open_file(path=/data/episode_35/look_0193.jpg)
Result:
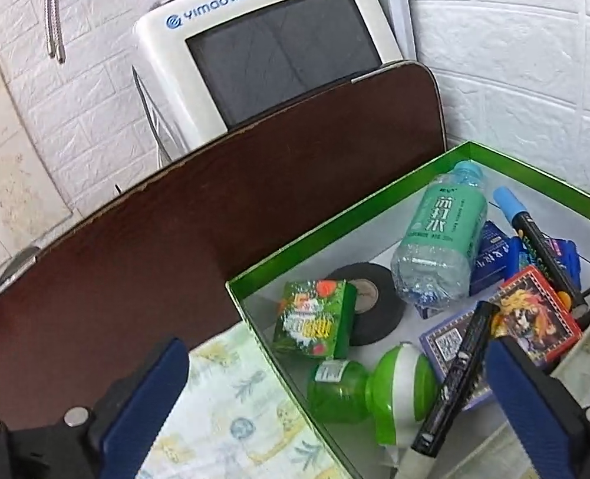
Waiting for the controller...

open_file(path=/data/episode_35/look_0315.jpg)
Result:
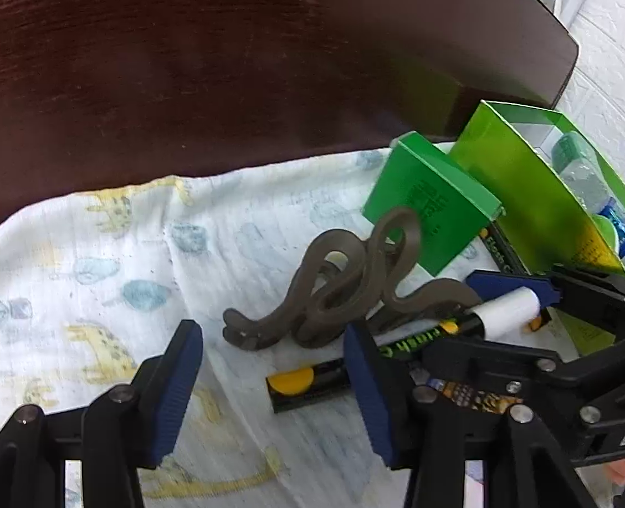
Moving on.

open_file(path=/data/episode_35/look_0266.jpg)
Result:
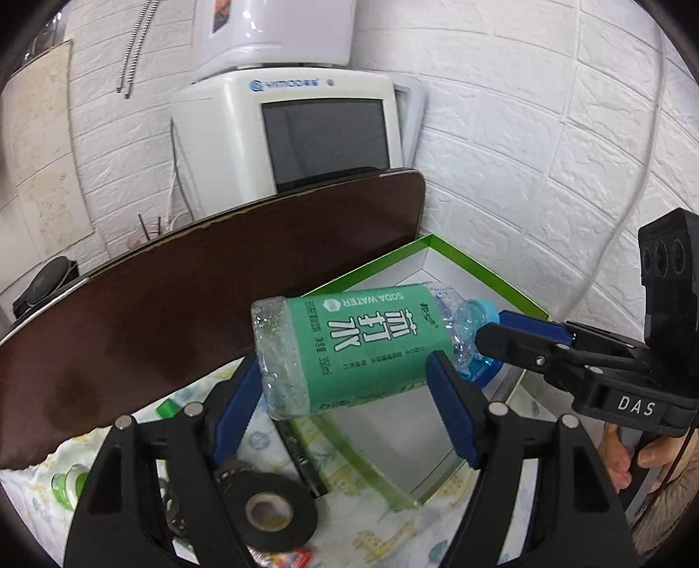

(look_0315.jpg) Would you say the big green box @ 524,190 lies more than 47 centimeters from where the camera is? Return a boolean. false
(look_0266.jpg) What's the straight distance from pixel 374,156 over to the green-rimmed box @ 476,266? 19.6 centimeters
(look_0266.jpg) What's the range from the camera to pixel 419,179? 29.7 centimeters
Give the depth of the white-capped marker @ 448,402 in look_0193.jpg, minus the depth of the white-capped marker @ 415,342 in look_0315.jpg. 3.7 centimeters
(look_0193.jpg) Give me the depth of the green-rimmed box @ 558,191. 25.4 centimeters
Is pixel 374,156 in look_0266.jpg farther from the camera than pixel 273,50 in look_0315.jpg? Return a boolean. true
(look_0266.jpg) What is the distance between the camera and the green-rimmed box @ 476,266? 33.5 centimeters
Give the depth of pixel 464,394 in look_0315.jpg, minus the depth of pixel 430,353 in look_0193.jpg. -7.4 centimeters
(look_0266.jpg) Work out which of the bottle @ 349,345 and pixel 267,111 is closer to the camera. the bottle @ 349,345
